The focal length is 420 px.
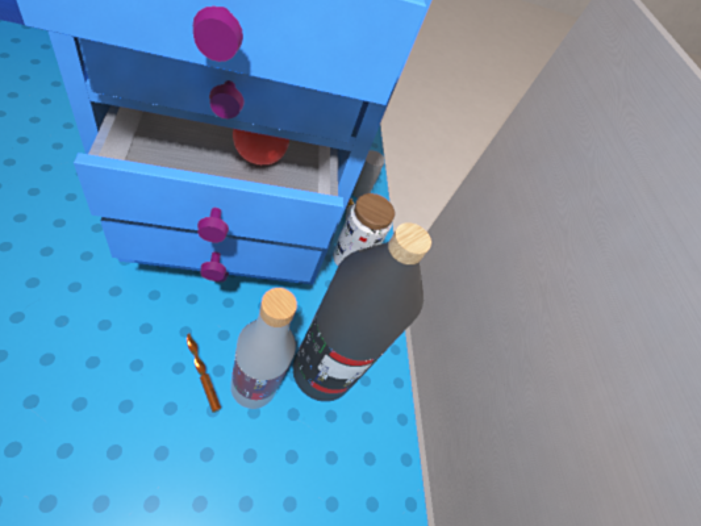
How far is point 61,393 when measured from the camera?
0.474 m

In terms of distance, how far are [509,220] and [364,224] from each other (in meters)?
0.524

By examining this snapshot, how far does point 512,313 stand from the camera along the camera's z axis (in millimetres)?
926

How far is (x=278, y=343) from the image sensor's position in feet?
1.297

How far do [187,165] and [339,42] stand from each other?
0.846 ft

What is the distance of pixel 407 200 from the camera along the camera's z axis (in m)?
1.780

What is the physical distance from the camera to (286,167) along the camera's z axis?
0.489 m

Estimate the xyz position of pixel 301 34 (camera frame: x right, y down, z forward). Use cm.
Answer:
(-3.0, -13.9, 25.5)

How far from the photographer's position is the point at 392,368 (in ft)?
2.005

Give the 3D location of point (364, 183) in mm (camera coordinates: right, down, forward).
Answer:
(25, -142, 747)

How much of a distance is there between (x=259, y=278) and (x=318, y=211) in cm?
24.8

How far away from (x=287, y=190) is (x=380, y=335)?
15.7 centimetres

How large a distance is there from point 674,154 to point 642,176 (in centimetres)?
5.2

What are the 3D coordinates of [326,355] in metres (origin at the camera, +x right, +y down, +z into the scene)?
(-0.026, 0.099, 0.447)

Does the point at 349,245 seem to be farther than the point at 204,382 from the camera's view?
Yes

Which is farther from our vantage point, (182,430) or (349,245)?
(349,245)

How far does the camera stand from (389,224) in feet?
1.947

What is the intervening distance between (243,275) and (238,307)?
0.046m

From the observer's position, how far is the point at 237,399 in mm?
515

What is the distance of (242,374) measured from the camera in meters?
0.439
